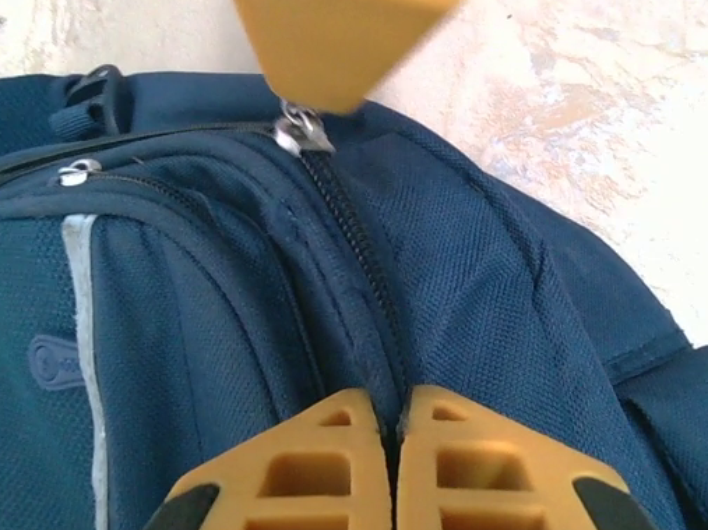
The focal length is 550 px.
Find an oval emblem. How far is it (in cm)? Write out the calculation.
Location: (50, 361)
Edge pixels: (49, 336), (58, 389)
Size in the image = √((58 − 49)² + (389 − 336)²) = 54 px
True size ≈ 1.3 cm
Depth = focal length × true size ÷ size in the image = 550 × 1.3 ÷ 54 = 13.2 cm
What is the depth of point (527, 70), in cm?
22.7
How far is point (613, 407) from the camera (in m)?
0.125
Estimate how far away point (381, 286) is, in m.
0.106
